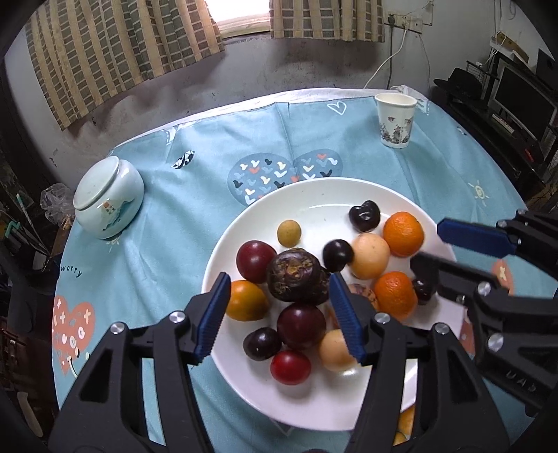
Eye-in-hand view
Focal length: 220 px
Depth reading at the pale lidded ceramic jar at x=107, y=196?
A) 229 millimeters
B) 130 millimeters
-> A
Please compare the wrinkled dark brown fruit at x=296, y=275 and the white plate at x=314, y=194 and say which is nearer to the camera.
A) the white plate
B) the wrinkled dark brown fruit
-> B
Tell which is farther away: the spot at pixel x=254, y=254 or the paper cup at x=396, y=120.
A) the spot at pixel x=254, y=254
B) the paper cup at x=396, y=120
-> B
How far away from the viewer does the small dark plum at x=336, y=255 sit?
A) 176 millimeters
B) 351 millimeters
-> A
What's the z-distance of the spot at pixel x=334, y=208 from the camera?
A) 141 millimeters
B) 83 millimeters
C) 239 millimeters
-> C
